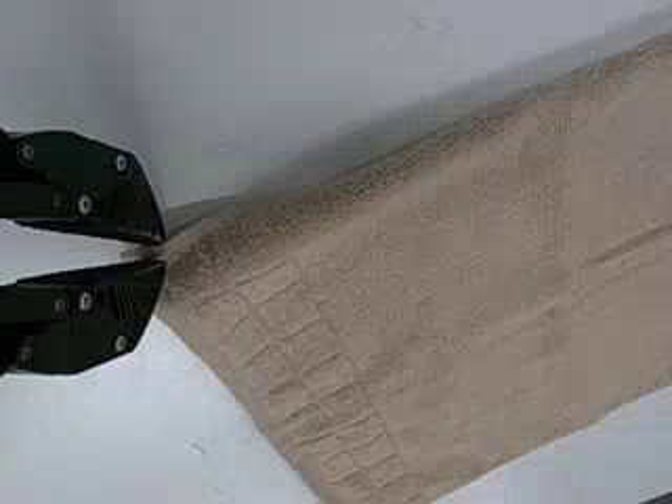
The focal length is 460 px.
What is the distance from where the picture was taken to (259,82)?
185mm

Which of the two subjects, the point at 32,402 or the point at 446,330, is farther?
the point at 446,330

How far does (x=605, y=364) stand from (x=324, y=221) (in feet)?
0.859

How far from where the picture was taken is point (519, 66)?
0.213 meters

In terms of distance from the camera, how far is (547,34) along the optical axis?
0.686 feet

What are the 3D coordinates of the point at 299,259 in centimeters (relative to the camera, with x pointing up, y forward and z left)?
(-0.4, 22.7, 1.9)

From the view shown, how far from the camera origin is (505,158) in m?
0.234

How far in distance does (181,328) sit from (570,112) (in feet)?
0.734

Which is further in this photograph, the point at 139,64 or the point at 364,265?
the point at 364,265

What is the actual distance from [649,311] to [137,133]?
348 millimetres

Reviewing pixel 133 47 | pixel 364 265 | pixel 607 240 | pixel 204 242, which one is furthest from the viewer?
pixel 607 240

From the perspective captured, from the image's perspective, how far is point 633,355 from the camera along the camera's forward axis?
348 millimetres

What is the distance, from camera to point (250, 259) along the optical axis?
0.720ft

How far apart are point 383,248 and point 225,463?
181 mm

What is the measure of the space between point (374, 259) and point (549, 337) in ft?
0.499

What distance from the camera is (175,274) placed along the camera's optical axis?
21.4 cm

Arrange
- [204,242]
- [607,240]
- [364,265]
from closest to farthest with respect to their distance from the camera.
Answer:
[204,242] → [364,265] → [607,240]

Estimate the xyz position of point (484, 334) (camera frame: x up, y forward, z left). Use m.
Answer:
(-0.053, 0.294, -0.094)

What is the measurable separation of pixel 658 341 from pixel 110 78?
15.47 inches

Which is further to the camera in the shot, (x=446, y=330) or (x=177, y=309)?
(x=446, y=330)

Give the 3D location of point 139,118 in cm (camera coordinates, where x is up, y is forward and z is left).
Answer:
(5.4, 17.9, 7.9)

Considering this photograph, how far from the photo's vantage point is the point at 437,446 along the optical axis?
0.342 meters

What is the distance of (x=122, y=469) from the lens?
0.276m
